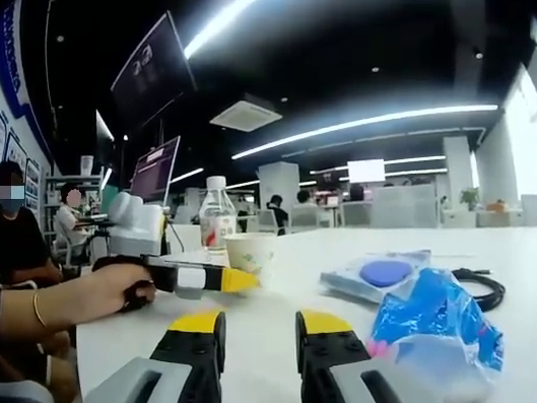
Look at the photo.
Please work out how wide the bottle is. In cm, please. Reply in plain English. Answer: My estimate is 5.9 centimetres.
Tell me how far into the scene the blue packet @ 423,324 sits, measured from the camera. In cm, please. Reply in plain English. Answer: Roughly 9.3 centimetres from the viewpoint.
Who's closer to the camera, the cup @ 252,249 or the bottle? Reply in plain English. Answer: The cup is closer to the camera.
Could you tell me how long the bottle is in the real world in cm? Reply in plain English. Answer: Estimated 12.1 centimetres.
